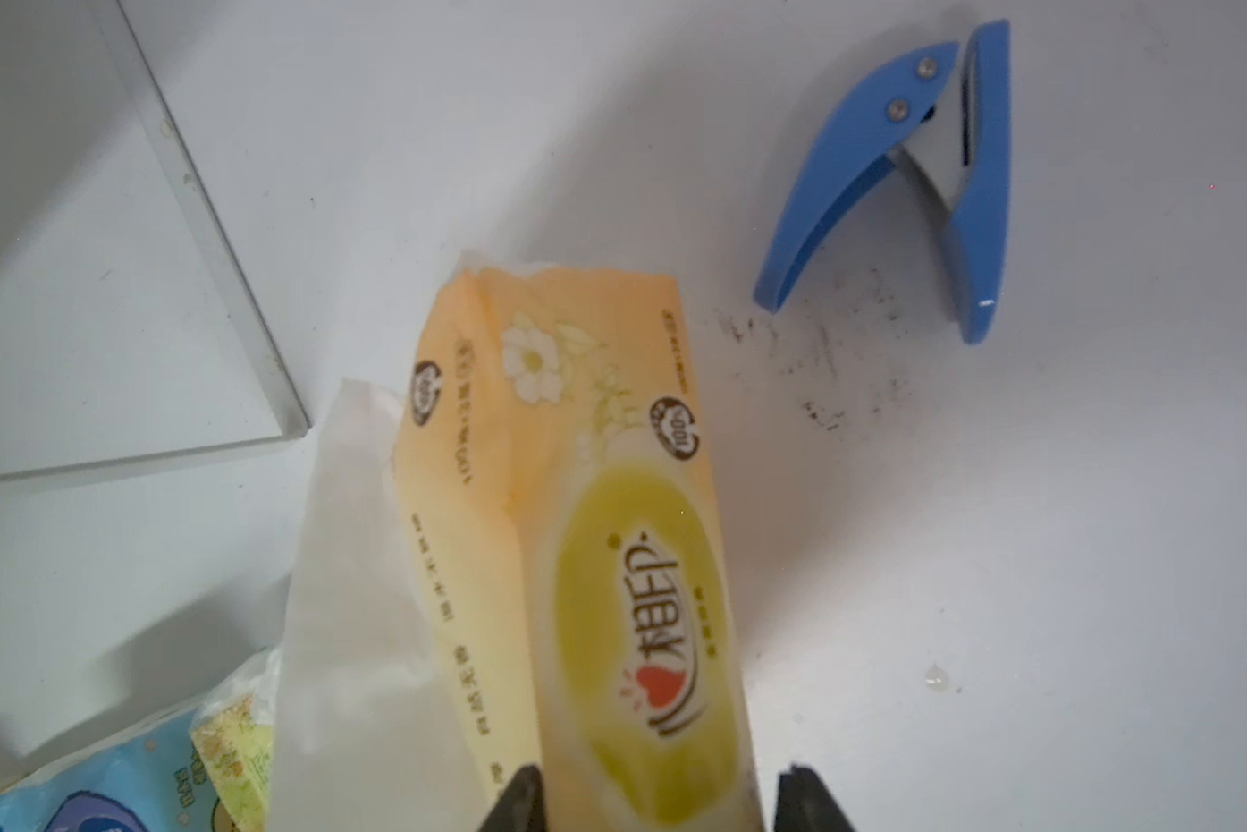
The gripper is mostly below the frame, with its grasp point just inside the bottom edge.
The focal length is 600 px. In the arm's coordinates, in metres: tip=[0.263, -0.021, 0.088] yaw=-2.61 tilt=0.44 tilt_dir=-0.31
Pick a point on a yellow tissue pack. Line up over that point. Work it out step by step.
Yellow tissue pack: pixel (513, 365)
Where the gripper would land: (657, 800)
Offset right in the picture ≈ -0.019 m
Offset up in the picture ≈ 0.064 m
Picture right, in the arm's axes = (cos(yaw), sin(yaw)) = (cos(-2.61), sin(-2.61)) = (-0.862, -0.507)
Picture up, in the arm's axes = (-sin(yaw), cos(yaw)) = (0.507, -0.862)
Move = offset right * picture right + offset up * picture up = -0.019 * (-0.862, -0.507) + 0.064 * (0.507, -0.862) = (0.049, -0.046) m
Target = tip + move = (0.263, -0.021) + (0.049, -0.046) = (0.312, -0.067) m
Distance to move = sqrt(0.049^2 + (-0.046)^2) = 0.067 m
Lined up already (within 0.02 m)? 0.067 >= 0.02, so no
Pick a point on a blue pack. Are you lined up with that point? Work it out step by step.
Blue pack: pixel (120, 820)
Where the gripper would land: (657, 800)
Offset right in the picture ≈ -0.186 m
Offset up in the picture ≈ -0.070 m
Picture right, in the arm's axes = (cos(yaw), sin(yaw)) = (cos(-2.61), sin(-2.61)) = (-0.862, -0.507)
Picture up, in the arm's axes = (-sin(yaw), cos(yaw)) = (0.507, -0.862)
Move = offset right * picture right + offset up * picture up = -0.186 * (-0.862, -0.507) + (-0.070) * (0.507, -0.862) = (0.125, 0.155) m
Target = tip + move = (0.263, -0.021) + (0.125, 0.155) = (0.388, 0.134) m
Distance to move = sqrt(0.125^2 + 0.155^2) = 0.199 m
Lined up (within 0.02 m)? 0.199 >= 0.02, so no
